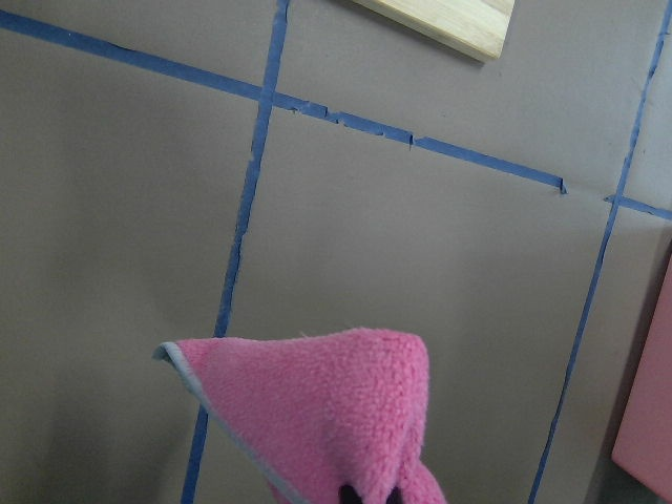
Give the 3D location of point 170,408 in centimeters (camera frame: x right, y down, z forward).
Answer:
(-12.5, 11.6, 36.8)

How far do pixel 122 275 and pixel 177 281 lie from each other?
37 millimetres

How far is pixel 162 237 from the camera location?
0.34 metres

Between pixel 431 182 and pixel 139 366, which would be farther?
pixel 431 182

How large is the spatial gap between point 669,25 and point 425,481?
568 millimetres

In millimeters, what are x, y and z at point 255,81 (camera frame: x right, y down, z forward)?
(-57, -123, 346)

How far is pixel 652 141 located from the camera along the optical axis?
530mm

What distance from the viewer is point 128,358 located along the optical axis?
0.35 metres

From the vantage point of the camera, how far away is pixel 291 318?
0.39m

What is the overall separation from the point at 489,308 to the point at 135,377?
32.4 centimetres

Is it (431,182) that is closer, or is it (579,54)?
(431,182)

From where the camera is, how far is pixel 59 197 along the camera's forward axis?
1.019ft

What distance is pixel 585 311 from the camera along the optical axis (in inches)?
21.19

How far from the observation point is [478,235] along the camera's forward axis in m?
0.46

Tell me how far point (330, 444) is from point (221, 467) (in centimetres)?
28.7

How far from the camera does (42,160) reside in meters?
0.30

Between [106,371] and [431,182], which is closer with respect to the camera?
[106,371]

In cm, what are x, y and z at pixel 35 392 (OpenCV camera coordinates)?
(-20.2, 9.2, 32.7)

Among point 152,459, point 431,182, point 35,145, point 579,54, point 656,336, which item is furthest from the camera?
point 656,336

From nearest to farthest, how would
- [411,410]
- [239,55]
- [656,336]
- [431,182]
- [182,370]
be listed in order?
[411,410], [182,370], [239,55], [431,182], [656,336]

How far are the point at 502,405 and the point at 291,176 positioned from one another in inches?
13.12

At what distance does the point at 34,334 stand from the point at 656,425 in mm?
628

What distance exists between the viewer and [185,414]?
1.224ft
